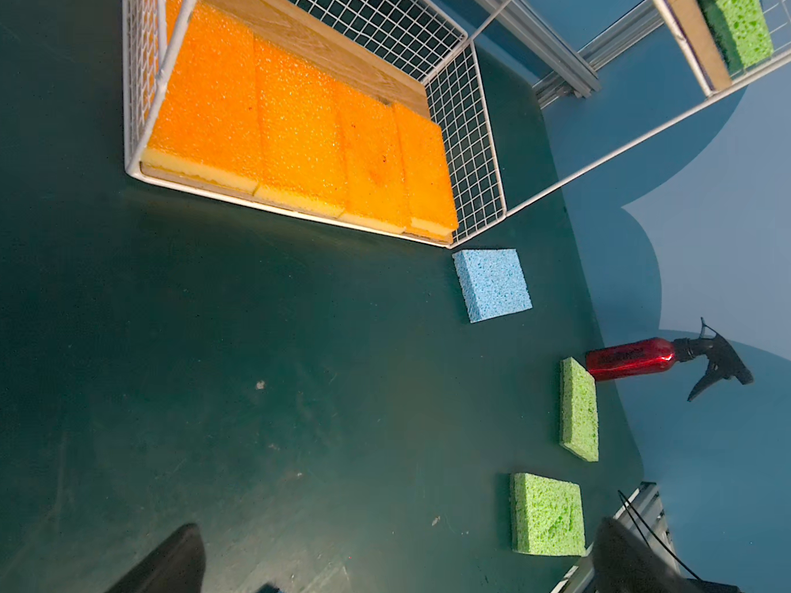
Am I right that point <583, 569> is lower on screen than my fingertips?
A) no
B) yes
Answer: B
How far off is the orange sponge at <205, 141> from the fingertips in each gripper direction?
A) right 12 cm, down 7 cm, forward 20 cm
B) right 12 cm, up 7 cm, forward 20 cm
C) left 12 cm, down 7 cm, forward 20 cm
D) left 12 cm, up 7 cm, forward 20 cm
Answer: D
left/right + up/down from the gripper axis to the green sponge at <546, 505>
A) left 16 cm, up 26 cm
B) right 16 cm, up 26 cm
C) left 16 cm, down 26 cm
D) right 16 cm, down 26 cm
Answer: D
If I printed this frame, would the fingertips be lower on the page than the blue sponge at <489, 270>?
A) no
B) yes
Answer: B
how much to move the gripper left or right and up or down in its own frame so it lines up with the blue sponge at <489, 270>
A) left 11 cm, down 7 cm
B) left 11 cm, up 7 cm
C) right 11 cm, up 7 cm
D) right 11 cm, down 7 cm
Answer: D
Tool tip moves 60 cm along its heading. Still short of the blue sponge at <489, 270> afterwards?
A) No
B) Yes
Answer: A
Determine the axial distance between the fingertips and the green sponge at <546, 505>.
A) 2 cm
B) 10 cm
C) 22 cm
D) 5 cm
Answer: C
